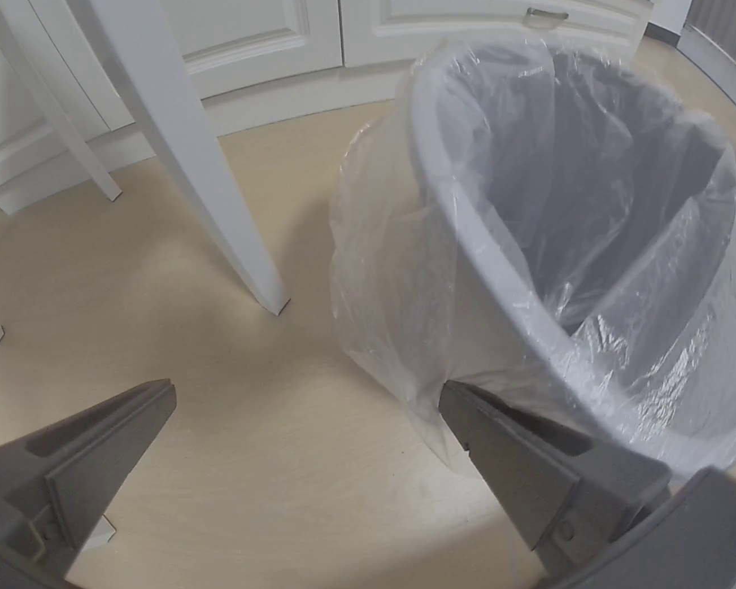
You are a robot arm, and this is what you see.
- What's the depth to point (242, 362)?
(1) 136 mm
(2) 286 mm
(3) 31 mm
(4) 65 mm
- (2) 286 mm
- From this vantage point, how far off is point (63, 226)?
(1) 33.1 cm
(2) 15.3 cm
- (1) 33.1 cm
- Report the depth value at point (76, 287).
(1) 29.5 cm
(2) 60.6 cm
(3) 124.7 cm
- (1) 29.5 cm
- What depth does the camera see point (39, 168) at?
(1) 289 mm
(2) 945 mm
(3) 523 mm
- (1) 289 mm
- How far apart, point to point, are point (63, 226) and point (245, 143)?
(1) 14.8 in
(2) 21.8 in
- (1) 14.8 in
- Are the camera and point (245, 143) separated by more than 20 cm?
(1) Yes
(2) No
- (1) Yes
